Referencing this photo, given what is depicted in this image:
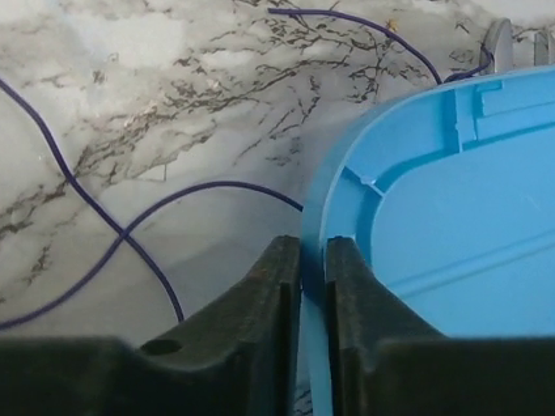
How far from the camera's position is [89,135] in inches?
6.43

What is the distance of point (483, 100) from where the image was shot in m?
0.169

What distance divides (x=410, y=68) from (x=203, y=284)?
0.119 metres

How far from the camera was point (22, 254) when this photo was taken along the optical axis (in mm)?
159

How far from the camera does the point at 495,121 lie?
0.172 meters

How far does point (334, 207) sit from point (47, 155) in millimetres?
86

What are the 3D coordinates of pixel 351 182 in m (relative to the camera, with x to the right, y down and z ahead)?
(0.023, -0.008, 0.155)

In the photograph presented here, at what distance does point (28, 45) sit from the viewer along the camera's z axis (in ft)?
0.511

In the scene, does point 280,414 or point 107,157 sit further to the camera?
point 107,157

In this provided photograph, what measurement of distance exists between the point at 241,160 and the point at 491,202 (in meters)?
0.090

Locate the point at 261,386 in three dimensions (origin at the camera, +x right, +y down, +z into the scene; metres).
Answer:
(-0.002, 0.024, 0.070)

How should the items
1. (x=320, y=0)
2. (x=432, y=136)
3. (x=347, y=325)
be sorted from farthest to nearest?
(x=320, y=0) → (x=432, y=136) → (x=347, y=325)

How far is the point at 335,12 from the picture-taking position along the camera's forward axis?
19.2 cm

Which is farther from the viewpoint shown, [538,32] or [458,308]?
[538,32]

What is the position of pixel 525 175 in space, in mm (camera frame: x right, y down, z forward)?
(91, -12, 179)

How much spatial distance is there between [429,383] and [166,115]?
15.3 cm

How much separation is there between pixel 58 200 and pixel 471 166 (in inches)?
5.23

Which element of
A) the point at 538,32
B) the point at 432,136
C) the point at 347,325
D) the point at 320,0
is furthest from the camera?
the point at 538,32

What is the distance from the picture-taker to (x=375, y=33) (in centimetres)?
20.0

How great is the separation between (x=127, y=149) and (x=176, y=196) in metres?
0.021

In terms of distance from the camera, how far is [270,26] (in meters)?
0.183

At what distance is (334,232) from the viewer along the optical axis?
0.506 ft

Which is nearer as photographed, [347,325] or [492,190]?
[347,325]
